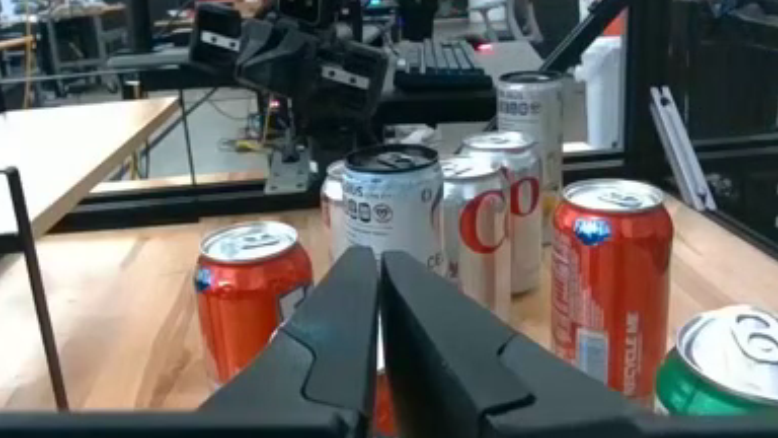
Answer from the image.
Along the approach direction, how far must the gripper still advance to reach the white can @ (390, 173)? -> Approximately 8.9in.
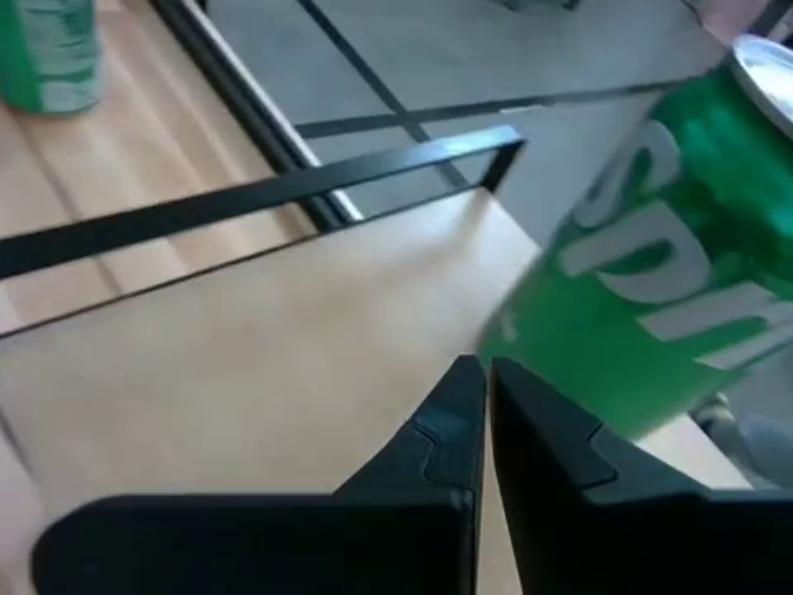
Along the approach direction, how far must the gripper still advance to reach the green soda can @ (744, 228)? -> Approximately 0.6in.
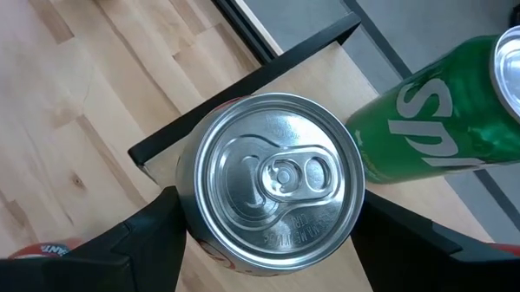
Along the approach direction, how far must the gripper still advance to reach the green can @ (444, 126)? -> Approximately 1.4in.
